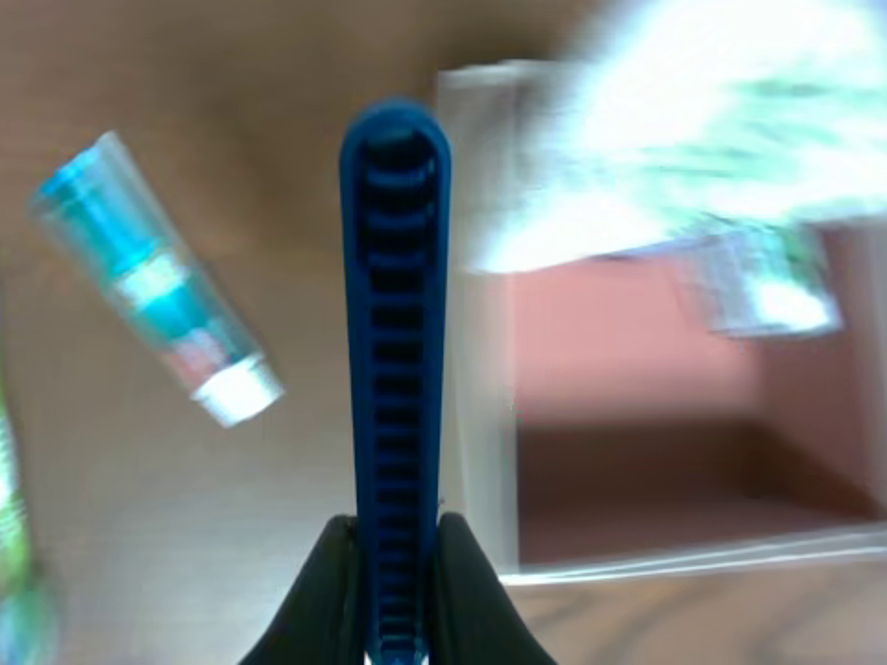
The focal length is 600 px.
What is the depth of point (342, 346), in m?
0.302
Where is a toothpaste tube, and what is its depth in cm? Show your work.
Position in the image: (97, 205)
Endpoints: (68, 163), (249, 417)
Size in the image = √((249 - 68)² + (417 - 163)²) = 312 px
Physical size ≈ 14.8 cm
Depth = focal length × physical size / size in the image = 600 × 14.8 / 312 = 28.5 cm
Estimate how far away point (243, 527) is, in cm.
28.7
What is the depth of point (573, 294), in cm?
32.6
